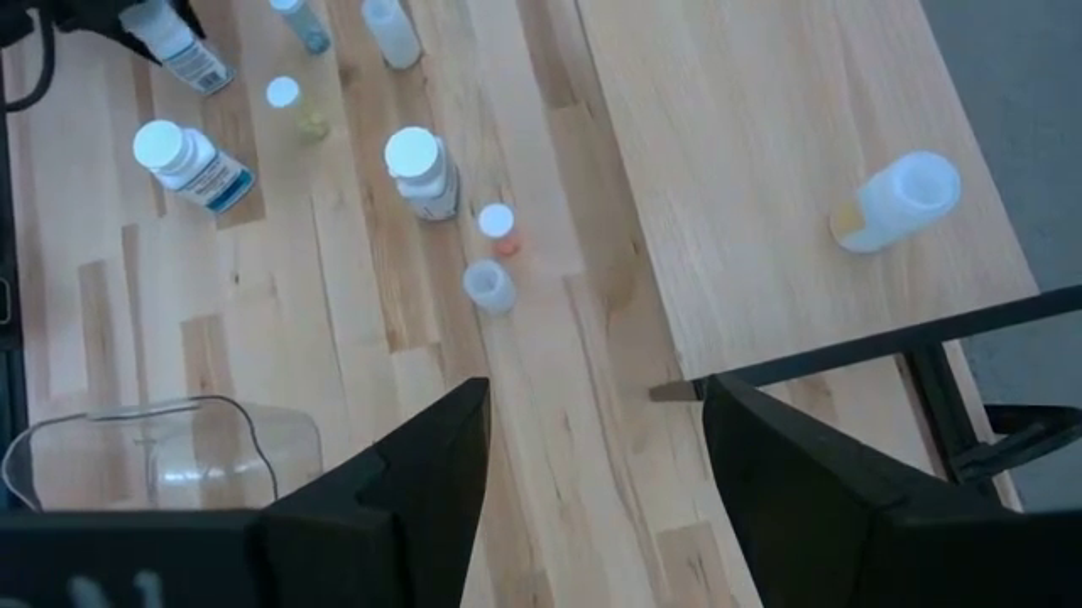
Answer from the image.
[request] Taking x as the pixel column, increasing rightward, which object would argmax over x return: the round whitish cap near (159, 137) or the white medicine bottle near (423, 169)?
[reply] the white medicine bottle
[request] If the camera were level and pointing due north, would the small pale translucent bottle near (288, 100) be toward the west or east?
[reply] west
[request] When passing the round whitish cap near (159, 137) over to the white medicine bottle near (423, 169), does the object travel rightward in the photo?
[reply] yes
